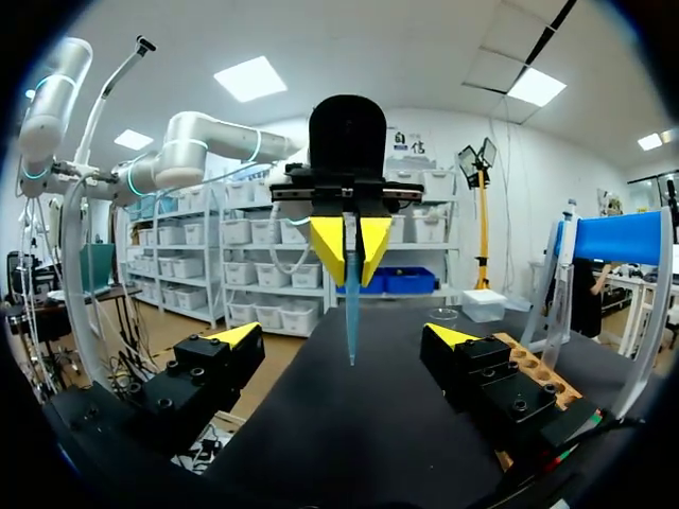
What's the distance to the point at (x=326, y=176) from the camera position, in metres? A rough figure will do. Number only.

0.2

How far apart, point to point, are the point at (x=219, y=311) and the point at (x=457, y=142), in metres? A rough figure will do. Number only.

3.5

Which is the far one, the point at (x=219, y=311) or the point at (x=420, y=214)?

point at (x=219, y=311)

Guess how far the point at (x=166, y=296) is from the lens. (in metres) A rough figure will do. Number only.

2.3

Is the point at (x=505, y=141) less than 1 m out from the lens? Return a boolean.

False

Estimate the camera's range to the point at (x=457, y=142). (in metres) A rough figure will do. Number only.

2.2

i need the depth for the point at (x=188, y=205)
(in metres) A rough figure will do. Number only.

2.2

